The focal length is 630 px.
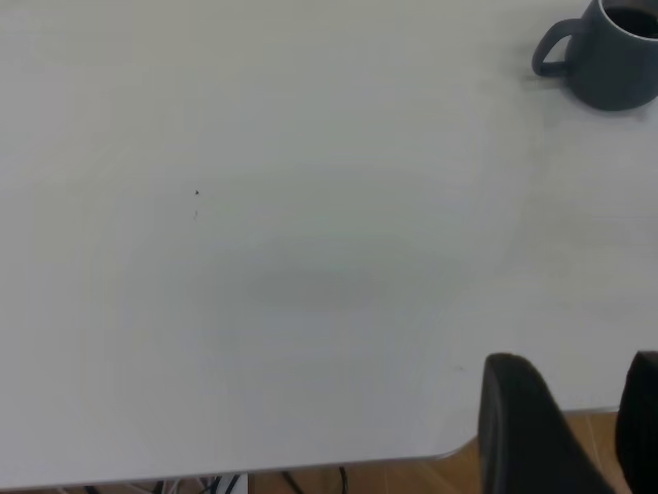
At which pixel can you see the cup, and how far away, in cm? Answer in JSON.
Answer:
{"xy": [617, 61], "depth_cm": 51.2}

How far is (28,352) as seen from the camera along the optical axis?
0.49 meters

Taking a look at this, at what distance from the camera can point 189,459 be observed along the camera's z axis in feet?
1.49

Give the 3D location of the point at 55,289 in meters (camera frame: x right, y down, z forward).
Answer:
(-0.226, 0.028, 0.510)

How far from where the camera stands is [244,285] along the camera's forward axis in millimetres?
507

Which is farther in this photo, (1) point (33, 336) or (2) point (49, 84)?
(2) point (49, 84)

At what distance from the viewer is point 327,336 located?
48.8 centimetres

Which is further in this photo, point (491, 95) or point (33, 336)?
point (491, 95)

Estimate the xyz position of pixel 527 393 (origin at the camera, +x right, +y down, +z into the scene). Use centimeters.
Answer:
(3.2, 2.3, 10.5)

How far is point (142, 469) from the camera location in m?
0.45

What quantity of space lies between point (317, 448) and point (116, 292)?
0.20 meters

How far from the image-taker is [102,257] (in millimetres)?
521

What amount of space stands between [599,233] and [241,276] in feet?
0.97

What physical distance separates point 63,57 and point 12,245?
20.1 centimetres

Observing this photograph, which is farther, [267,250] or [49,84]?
[49,84]

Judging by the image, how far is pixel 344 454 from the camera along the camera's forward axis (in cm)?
45.1

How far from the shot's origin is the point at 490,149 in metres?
0.56

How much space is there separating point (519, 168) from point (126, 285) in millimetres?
344
